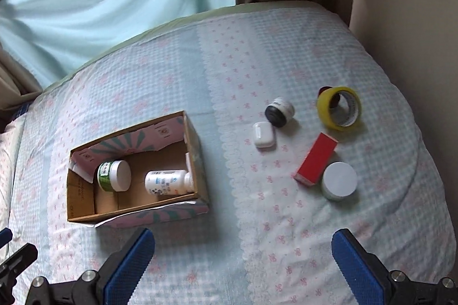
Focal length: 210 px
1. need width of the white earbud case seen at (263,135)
about 4.4 cm
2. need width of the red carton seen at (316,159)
about 4.5 cm
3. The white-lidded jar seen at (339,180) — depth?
about 36.1 cm
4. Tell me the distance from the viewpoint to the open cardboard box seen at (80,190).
about 39.3 cm
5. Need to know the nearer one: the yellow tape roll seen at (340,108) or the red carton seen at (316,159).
the red carton
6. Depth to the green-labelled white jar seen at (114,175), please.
about 38.7 cm
